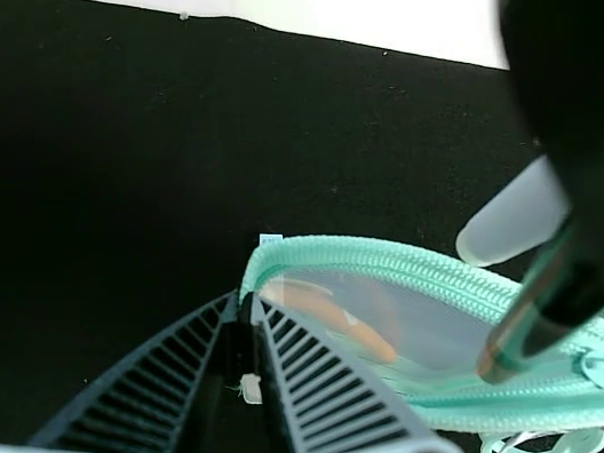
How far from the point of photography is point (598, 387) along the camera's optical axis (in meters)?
0.154

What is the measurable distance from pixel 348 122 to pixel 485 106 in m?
0.090

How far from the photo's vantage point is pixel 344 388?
95mm

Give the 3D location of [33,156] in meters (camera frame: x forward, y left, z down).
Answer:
(0.292, 0.154, -0.040)

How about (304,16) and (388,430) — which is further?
(304,16)

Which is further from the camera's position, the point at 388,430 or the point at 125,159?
the point at 125,159

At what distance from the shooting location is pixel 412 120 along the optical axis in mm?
329

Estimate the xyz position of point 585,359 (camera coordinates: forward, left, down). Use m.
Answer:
(0.156, -0.083, 0.039)

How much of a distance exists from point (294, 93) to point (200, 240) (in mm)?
108

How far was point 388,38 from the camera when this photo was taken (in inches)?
13.17

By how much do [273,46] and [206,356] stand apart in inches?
10.23

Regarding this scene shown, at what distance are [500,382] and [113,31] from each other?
0.287m

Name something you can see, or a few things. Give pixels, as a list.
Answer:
- open pouch [405,314]

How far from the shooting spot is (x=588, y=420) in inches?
5.88

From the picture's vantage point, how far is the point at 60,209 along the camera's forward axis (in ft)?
0.941

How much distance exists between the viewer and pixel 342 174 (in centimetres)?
31.4

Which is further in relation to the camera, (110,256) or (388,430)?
(110,256)

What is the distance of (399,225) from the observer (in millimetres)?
312
